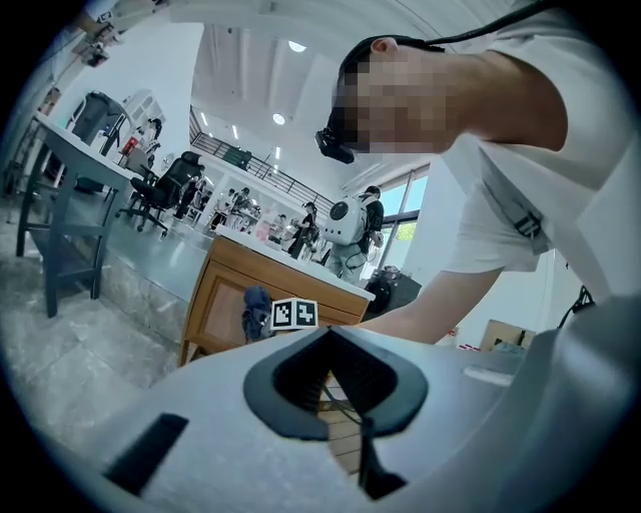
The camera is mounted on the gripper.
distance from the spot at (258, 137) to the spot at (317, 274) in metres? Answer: 7.90
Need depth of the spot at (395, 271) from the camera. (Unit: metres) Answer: 1.93
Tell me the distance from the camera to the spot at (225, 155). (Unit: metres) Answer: 5.20
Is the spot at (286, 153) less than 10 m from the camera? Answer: Yes
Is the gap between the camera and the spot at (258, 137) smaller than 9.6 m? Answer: Yes
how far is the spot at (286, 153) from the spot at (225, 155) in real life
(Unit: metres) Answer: 2.73
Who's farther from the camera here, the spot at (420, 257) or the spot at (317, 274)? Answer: spot at (420, 257)
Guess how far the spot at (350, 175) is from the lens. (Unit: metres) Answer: 6.85
